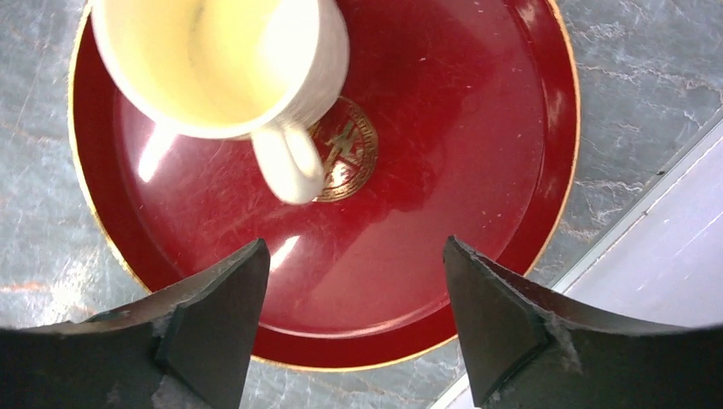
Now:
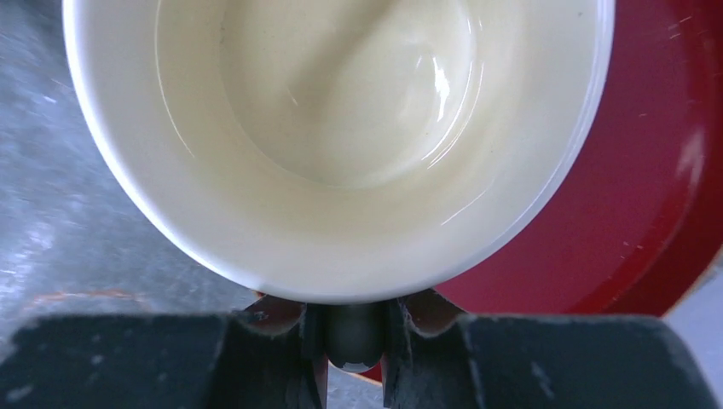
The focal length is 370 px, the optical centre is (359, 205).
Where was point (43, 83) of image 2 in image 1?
out of view
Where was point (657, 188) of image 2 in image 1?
[503, 156]
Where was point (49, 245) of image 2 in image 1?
out of view
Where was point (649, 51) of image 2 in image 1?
[461, 27]
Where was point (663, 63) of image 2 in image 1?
[478, 36]
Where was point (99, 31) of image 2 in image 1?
out of view
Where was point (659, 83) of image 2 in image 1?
[478, 55]
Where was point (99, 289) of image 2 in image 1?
[20, 282]
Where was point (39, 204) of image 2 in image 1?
out of view
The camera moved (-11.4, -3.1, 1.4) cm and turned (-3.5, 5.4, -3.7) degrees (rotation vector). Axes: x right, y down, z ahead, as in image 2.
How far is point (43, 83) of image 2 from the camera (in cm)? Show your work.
Match in image 1: out of view, so can't triangulate
Depth ≈ 20.2 cm
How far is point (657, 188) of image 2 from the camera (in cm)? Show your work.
Match in image 1: (503, 156)
Lens distortion: small
With the camera's turn undone = (503, 156) rotated by (3.5, -5.4, 3.7) degrees = (469, 143)
Parallax in x = 469 - 657 = -188 px
Pixels from centre = 469 - 359 = 110 px
Depth = (focal length × move right - pixels from centre × move ahead) / parallax = (370 × (-11.4) - 110 × 1.4) / (-188) = (-4218 - 154) / (-188) = -4372 / (-188) = 23.3 cm
